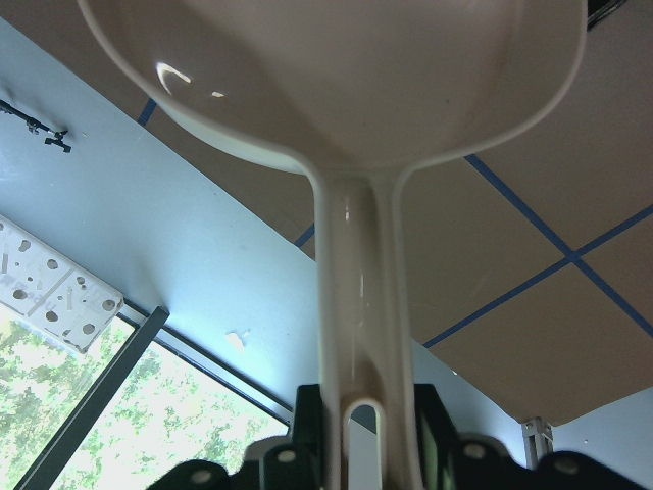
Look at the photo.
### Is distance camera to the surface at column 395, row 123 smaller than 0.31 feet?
Nope.

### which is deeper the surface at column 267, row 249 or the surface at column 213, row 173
The surface at column 267, row 249.

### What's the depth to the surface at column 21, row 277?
6.1 feet.

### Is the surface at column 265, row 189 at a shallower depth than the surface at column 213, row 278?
Yep.

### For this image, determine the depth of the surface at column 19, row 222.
6.1 feet.

